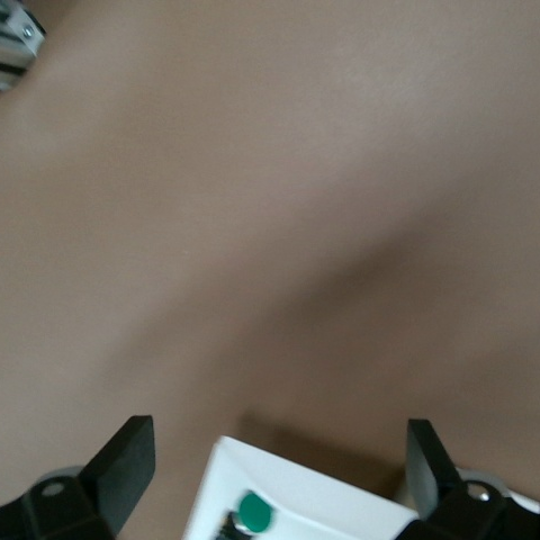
How far away is the green cap from the hand's fingertips? No need to be exact. Tell me briefly.

Approximately 12 inches.

